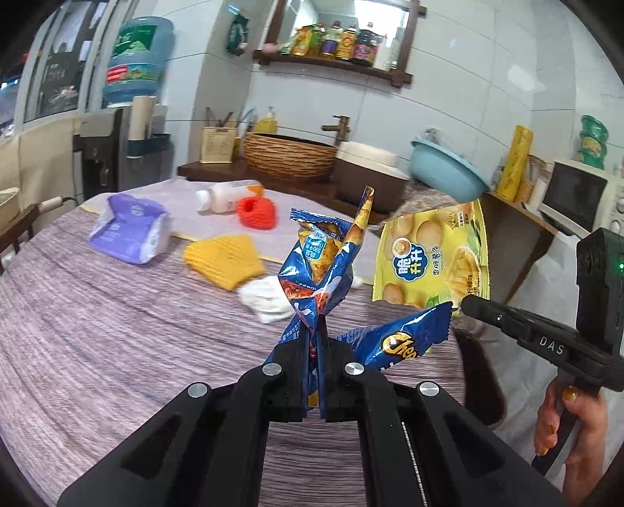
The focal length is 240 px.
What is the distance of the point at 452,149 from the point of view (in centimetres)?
68.4

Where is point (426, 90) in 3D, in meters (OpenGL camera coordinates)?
(0.531, 0.799, -0.815)

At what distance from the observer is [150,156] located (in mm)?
724

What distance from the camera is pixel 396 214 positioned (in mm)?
684

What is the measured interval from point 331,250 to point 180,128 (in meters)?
1.000

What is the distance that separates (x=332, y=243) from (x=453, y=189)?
751mm

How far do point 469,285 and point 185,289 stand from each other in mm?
307

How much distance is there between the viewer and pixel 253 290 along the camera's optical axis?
257 millimetres

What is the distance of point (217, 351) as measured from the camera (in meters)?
0.205

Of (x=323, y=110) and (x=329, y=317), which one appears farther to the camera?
(x=323, y=110)

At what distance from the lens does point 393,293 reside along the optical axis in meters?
0.224

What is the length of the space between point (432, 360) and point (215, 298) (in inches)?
10.73

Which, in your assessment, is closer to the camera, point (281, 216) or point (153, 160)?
point (281, 216)

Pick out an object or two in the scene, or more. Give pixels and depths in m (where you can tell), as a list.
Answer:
- yellow chip bag (429, 257): 0.201 m
- white bottle (226, 197): 0.428 m
- crumpled blue snack bag (323, 260): 0.120 m
- wicker basket (289, 156): 0.718 m
- red foam net (257, 213)

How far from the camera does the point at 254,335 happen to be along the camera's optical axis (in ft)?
0.766

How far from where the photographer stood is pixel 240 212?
413mm

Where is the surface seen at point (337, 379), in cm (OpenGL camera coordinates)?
(0.8, -4.0, -7.4)

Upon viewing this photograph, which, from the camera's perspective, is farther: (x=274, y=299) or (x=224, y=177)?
(x=224, y=177)
